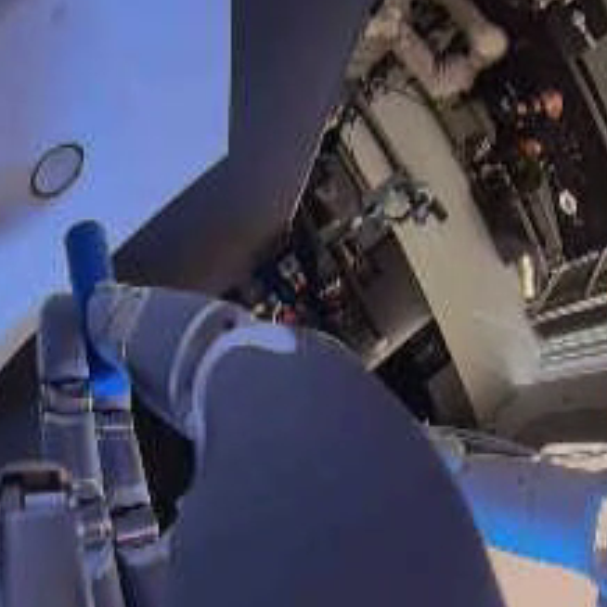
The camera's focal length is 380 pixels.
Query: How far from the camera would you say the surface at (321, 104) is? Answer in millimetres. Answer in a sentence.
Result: From the lens, the surface at (321, 104) is about 298 mm away.
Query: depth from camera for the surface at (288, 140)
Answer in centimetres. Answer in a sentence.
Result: Looking through the camera, the surface at (288, 140) is about 30.9 cm away.
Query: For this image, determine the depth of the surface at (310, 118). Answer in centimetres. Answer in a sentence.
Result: The surface at (310, 118) has a depth from the camera of 30.7 cm.
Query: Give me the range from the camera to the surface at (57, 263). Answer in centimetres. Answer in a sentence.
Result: The camera sees the surface at (57, 263) at a depth of 16.6 cm.
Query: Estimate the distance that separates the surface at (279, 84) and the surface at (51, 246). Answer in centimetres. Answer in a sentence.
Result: The surface at (279, 84) and the surface at (51, 246) are 15.0 cm apart.
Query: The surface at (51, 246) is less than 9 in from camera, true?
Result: yes
